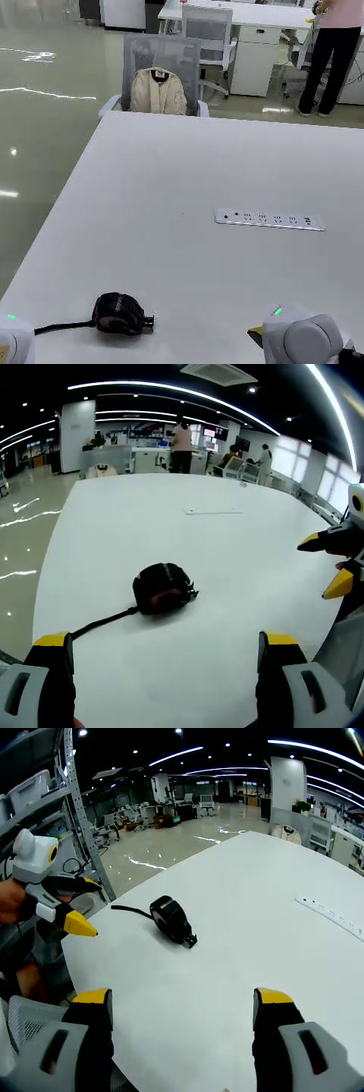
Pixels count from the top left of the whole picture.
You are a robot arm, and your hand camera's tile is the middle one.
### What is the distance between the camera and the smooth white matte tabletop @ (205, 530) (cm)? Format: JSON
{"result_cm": 49.4}

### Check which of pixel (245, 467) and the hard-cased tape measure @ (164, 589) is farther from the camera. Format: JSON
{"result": "pixel (245, 467)"}

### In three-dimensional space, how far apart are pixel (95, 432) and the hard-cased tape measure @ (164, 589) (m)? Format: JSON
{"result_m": 5.608}

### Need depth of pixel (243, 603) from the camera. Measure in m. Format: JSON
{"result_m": 0.300}

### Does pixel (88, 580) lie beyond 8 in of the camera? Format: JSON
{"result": true}

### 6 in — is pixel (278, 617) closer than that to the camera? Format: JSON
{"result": false}

